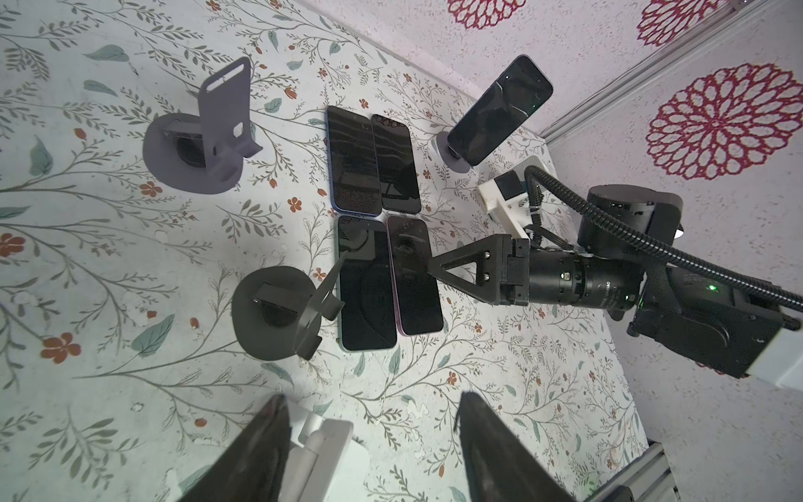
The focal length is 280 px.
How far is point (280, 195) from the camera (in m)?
0.312
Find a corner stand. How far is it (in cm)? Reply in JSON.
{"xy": [456, 162], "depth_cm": 51.4}
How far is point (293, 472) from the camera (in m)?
0.082
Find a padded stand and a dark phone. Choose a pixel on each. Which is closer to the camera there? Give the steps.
Padded stand: at (280, 306), depth ≈ 23.5 cm
Dark phone: at (520, 91), depth ≈ 39.9 cm
Depths: 23.5 < 39.9
Closer to the camera: padded stand
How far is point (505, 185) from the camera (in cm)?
32.9
